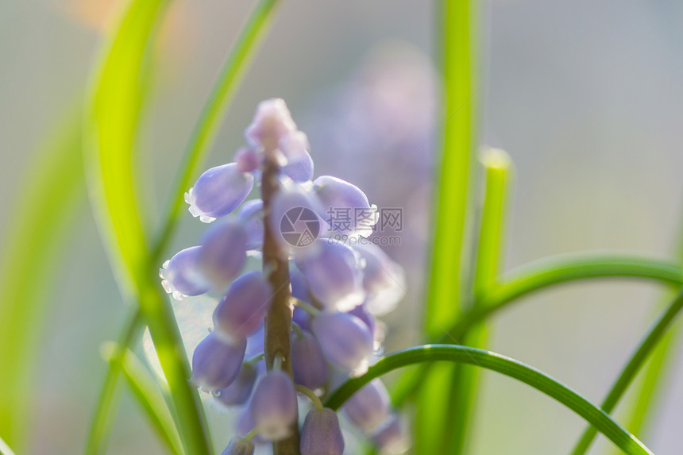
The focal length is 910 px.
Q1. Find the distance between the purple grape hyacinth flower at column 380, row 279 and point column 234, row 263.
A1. 12 millimetres

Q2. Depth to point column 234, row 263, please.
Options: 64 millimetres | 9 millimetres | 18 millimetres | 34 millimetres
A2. 64 millimetres

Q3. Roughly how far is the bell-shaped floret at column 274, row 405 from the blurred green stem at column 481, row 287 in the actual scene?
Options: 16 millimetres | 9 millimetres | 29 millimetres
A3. 29 millimetres

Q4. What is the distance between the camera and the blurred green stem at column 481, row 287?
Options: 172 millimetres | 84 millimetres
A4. 84 millimetres

